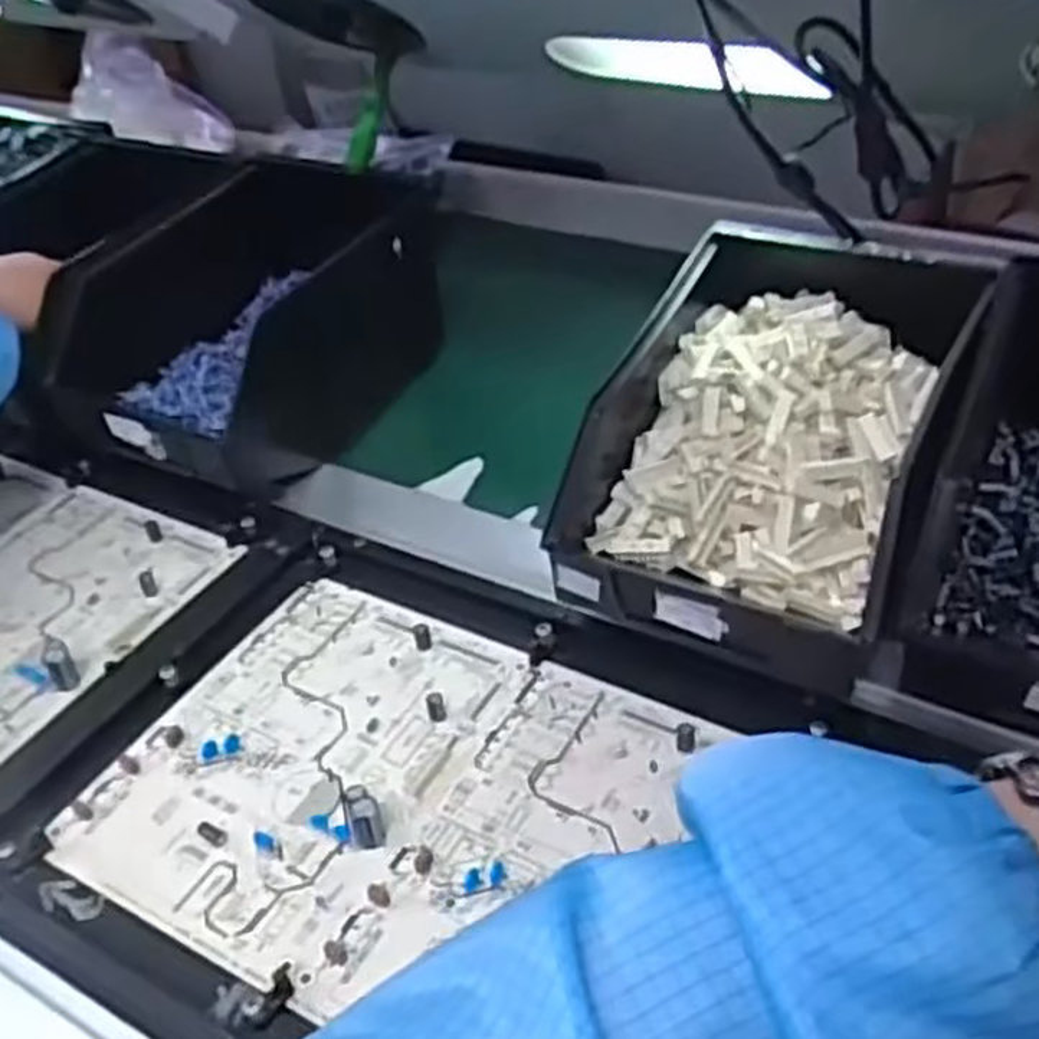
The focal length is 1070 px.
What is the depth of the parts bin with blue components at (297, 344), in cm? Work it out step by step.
Opposite edges: (45, 326), (444, 326)
True span ~ 25.3 cm
Span in the image = 444 - 45 = 399 px
Distance from the camera = focal length * true span / span in the image = 1070 * 25.3 / 399 = 67.8 cm
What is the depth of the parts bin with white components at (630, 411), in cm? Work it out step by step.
Opposite edges: (938, 252), (786, 682)
True span ~ 22.5 cm
Span in the image = sqrt((938 - 786)**2 + (682 - 252)**2) = 456 px
Distance from the camera = focal length * true span / span in the image = 1070 * 22.5 / 456 = 52.8 cm
